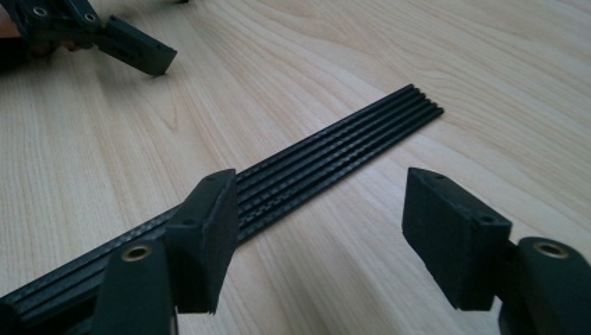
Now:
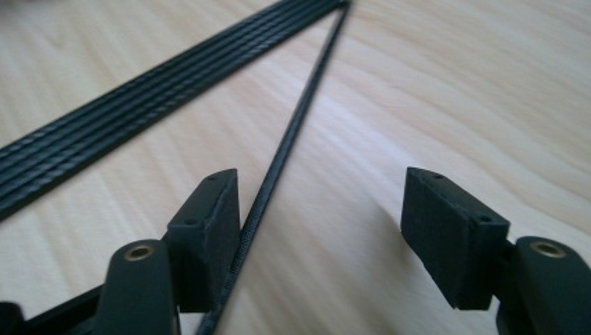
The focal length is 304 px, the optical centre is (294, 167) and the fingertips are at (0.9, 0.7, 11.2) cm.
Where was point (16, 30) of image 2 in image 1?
[137, 110]
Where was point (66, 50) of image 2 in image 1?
[179, 134]
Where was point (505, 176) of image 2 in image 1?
out of view
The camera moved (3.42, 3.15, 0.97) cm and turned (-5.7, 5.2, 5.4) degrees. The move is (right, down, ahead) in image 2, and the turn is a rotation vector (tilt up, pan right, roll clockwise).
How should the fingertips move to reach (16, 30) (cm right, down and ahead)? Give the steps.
Match in image 1: (137, 110)
Lens distortion: small
With the camera's turn undone = (137, 110) rotated by (5.7, -5.2, -5.4) degrees = (90, 92)
Disparity in x = 90 - 16 = 74 px
Pixels from centre = 90 - 294 = -204 px
Depth = (focal length * move right - pixels from centre * move ahead) / disparity = (304 * 3.42 - (-204) * 0.97) / 74 = (1039.68 - (-197.88)) / 74 = 1237.56 / 74 = 16.7 cm
Right of the camera = (x - centre x) * depth / focal length = (16 - 294) * 16.7 / 304 = -15.3 cm
Down from the camera = (y - centre y) * depth / focal length = (30 - 167) * 16.7 / 304 = -7.5 cm
Offset = (right, down, depth) - fingertips = (-15.3, -7.5, 16.7) - (0.9, 0.7, 11.2) = (-16.2, -8.2, 5.5) cm
Between the fingers? no
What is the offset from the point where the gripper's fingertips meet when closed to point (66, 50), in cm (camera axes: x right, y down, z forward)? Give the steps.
Match in image 1: (179, 134)
Lens distortion: small
With the camera's turn undone = (179, 134) rotated by (5.7, -5.2, -5.4) degrees = (140, 114)
Disparity in x = 140 - 66 = 74 px
Pixels from centre = 140 - 294 = -154 px
Depth = (focal length * move right - pixels from centre * move ahead) / disparity = (304 * 3.42 - (-154) * 0.97) / 74 = (1039.68 - (-149.38)) / 74 = 1189.06 / 74 = 16.1 cm
Right of the camera ≈ -12.3 cm
Down from the camera ≈ -6.2 cm
Offset = (right, down, depth) - fingertips = (-12.3, -6.2, 16.1) - (0.9, 0.7, 11.2) = (-13.2, -6.9, 4.9) cm
Between the fingers? no
